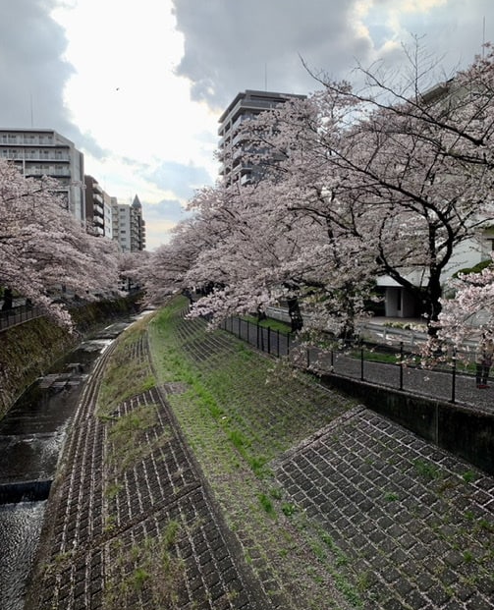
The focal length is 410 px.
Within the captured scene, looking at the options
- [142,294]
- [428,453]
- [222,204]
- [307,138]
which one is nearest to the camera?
[428,453]

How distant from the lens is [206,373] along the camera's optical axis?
1719 centimetres

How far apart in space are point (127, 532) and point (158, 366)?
11113mm

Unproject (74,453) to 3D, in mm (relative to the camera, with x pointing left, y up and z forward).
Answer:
(5350, -4590, 12725)

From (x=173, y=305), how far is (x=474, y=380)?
1519 inches

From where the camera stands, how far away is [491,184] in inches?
340

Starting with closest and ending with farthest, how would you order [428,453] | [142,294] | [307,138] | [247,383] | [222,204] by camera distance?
[428,453] < [307,138] < [247,383] < [222,204] < [142,294]

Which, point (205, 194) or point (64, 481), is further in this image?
point (205, 194)

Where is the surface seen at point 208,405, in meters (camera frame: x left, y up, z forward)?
(1.26, -3.30, 13.54)

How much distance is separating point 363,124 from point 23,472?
42.1 feet

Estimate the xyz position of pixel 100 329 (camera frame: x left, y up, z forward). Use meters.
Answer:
(14.52, -2.44, 40.83)

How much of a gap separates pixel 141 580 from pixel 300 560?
2.65 metres

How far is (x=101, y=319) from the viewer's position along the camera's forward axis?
4352 cm

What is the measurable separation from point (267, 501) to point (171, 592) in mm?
2273

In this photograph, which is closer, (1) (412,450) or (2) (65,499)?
(1) (412,450)

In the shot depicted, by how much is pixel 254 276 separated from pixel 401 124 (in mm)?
5932

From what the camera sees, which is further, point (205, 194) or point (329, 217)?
point (205, 194)

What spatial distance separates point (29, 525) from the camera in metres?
9.79

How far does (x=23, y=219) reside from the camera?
52.2 feet

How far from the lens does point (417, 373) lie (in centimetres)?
1064

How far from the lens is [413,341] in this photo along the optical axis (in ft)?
44.6

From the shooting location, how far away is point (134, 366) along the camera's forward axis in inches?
798

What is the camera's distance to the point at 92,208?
253ft
